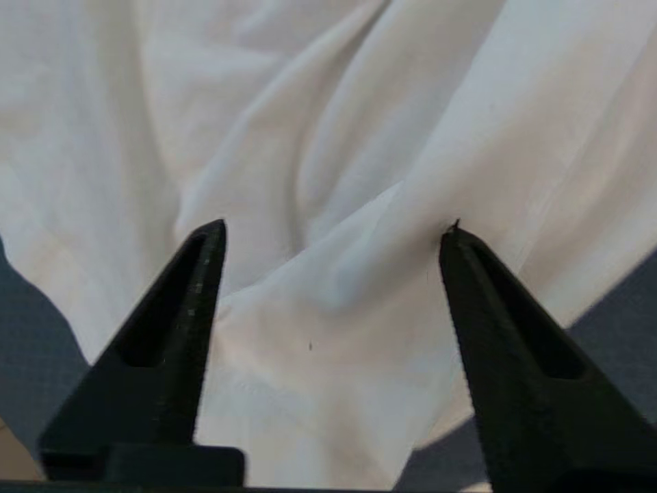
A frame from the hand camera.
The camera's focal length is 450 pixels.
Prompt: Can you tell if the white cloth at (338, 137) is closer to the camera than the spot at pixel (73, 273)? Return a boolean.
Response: true

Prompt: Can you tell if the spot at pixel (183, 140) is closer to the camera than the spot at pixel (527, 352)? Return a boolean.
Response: false

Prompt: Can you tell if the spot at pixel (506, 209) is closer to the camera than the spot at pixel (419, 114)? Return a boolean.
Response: true

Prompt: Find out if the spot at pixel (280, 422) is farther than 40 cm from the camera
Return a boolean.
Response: false

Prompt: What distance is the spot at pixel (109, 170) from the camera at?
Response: 16.3 cm

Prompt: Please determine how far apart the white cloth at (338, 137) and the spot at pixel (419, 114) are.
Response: 2.7 cm

